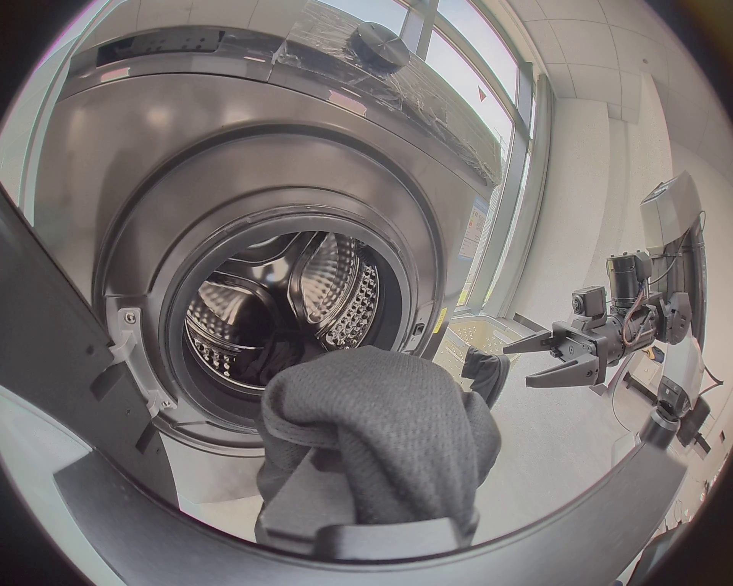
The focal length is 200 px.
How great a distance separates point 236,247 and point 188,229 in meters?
0.041

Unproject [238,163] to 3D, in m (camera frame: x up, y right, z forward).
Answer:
(0.096, -0.095, 0.116)

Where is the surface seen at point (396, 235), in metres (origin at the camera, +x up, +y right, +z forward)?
(0.068, 0.037, 0.231)

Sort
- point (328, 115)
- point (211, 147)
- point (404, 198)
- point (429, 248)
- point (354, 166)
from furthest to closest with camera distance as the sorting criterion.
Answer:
point (429, 248) > point (404, 198) > point (354, 166) > point (328, 115) > point (211, 147)

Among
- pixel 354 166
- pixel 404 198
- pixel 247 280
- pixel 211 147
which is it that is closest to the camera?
pixel 211 147

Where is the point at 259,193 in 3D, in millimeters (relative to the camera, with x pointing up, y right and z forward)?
(79, -85, 137)

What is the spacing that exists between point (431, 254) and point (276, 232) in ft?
0.686

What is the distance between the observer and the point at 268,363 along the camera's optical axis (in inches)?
14.47

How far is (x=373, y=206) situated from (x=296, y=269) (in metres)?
0.316

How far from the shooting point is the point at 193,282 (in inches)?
5.13

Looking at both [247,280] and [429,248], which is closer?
[429,248]

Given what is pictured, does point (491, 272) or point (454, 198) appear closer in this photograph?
point (454, 198)

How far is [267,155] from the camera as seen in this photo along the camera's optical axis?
12.5 centimetres

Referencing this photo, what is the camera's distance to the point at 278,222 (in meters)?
0.151

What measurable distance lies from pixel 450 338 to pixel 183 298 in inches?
26.55

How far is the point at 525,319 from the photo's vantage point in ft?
5.968

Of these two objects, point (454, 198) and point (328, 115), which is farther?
point (454, 198)

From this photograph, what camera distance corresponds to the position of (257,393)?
0.284 m

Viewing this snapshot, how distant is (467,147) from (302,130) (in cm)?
21.2

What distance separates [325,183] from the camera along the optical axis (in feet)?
0.531

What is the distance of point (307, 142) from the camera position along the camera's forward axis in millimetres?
134

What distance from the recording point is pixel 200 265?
0.129m

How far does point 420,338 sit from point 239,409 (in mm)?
322
